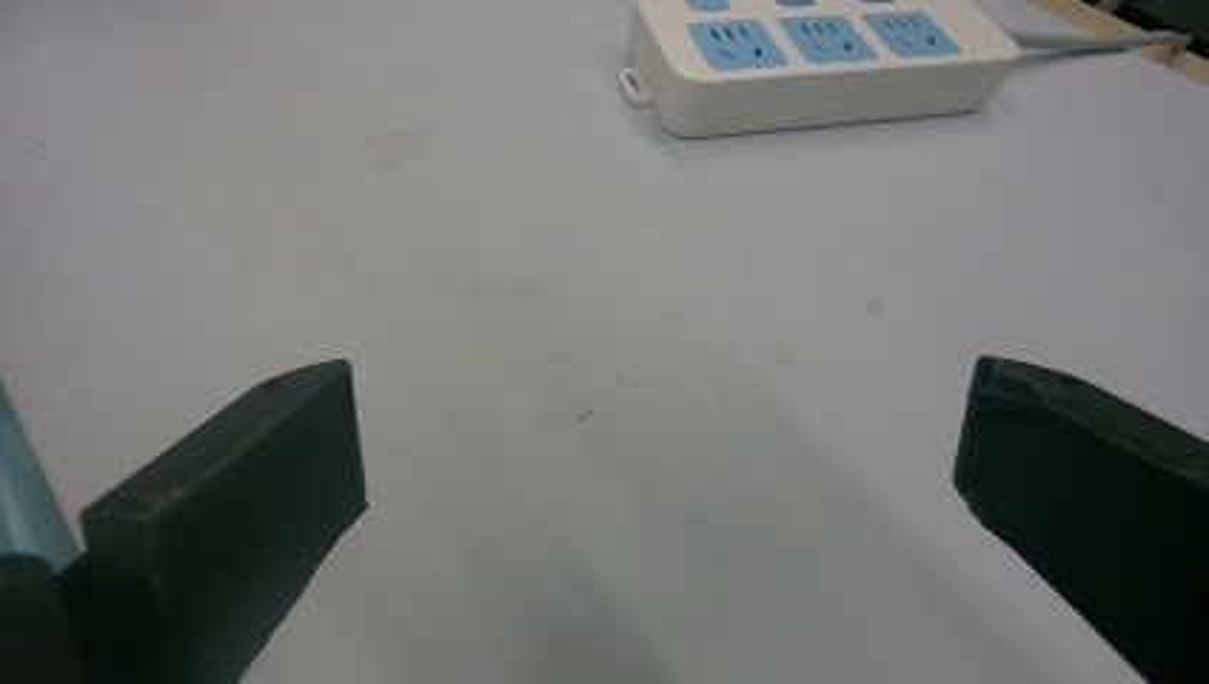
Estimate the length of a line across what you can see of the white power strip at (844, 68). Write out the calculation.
Actual size ≈ 16.9 cm
Edge pixels: (625, 68), (1007, 68)
Size in pixels = 1007 − 625 = 382 px
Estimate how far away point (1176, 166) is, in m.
0.28
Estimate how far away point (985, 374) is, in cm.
8.4
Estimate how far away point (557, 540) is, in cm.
16.4
